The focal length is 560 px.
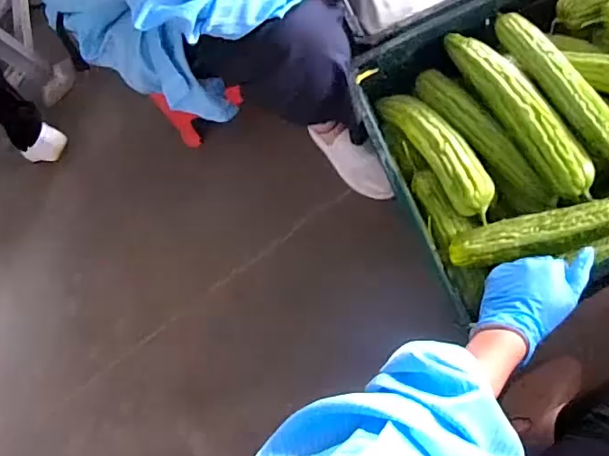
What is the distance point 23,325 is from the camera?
1289 millimetres

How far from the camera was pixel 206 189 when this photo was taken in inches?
45.20

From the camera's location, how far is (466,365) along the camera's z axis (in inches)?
16.36

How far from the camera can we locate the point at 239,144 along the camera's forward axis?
1.135m

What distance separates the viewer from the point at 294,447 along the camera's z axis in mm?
414

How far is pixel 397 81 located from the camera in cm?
75.0

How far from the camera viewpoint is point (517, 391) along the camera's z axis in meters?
0.757
